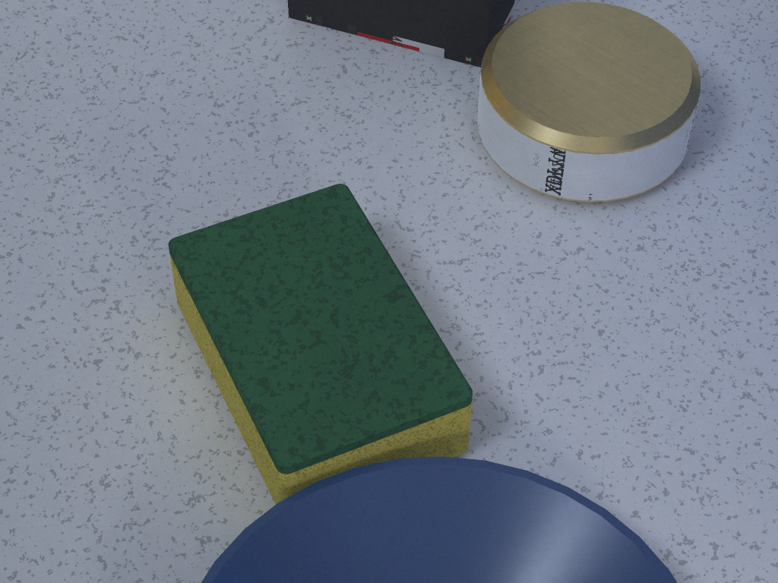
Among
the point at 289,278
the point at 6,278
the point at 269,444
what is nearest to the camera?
the point at 269,444

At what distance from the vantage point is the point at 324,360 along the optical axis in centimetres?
52.7

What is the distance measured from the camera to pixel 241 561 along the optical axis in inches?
19.44

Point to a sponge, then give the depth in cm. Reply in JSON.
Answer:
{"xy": [317, 341], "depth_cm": 53.3}

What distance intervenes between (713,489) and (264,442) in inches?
5.97

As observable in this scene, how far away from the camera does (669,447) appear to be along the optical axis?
0.547 m

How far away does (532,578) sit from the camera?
0.505 metres

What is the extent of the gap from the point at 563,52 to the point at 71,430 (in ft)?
0.779

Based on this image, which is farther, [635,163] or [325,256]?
[635,163]

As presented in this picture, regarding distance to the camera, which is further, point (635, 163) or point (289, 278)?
point (635, 163)

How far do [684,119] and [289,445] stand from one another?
20.7 cm

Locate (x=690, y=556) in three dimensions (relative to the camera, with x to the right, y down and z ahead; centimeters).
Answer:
(9.8, 8.6, 52.0)

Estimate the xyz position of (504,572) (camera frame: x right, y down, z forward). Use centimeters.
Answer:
(3.6, 8.9, 50.8)

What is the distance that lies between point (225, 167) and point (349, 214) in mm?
83

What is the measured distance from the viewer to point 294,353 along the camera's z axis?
52.9 cm

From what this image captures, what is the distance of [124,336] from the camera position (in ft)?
1.893

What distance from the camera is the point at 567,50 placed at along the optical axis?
0.624 meters

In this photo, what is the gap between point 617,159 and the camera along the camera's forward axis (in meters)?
0.597
